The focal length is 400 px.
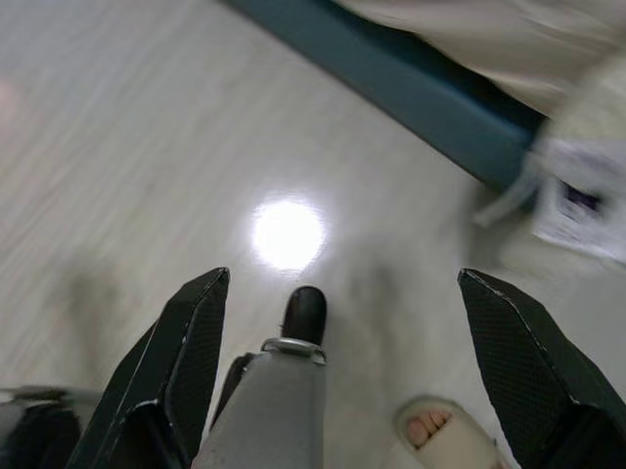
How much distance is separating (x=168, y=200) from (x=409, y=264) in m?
0.432

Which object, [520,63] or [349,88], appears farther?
[349,88]

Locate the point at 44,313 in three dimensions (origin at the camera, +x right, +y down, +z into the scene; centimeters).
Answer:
(-45.6, 14.3, 67.8)

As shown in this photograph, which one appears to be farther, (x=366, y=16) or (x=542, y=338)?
(x=366, y=16)

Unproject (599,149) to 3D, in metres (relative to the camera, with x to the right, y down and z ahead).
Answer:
(0.191, -0.053, 0.264)

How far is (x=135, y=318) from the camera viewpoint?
2.221 feet

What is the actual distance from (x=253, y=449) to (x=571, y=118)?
11.23 inches

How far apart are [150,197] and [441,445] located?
24.90 inches

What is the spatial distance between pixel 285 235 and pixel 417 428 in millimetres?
378

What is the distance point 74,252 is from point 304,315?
0.415m

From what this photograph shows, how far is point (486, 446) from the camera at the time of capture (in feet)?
2.017

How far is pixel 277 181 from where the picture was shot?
70.6 cm

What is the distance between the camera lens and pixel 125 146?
0.728 meters

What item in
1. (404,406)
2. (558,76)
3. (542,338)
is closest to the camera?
(542,338)

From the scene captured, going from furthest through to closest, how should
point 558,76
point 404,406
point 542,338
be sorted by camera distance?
point 404,406 → point 558,76 → point 542,338

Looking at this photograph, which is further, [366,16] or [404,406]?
[404,406]

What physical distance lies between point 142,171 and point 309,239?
0.326 m

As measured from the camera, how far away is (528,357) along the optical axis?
7.9cm

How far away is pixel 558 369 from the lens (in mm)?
71

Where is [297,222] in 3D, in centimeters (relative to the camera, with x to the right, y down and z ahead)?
(-2.5, -1.2, 68.9)

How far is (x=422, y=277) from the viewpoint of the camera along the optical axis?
0.673 m

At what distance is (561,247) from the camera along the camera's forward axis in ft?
1.044

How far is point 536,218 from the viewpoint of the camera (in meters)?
0.327
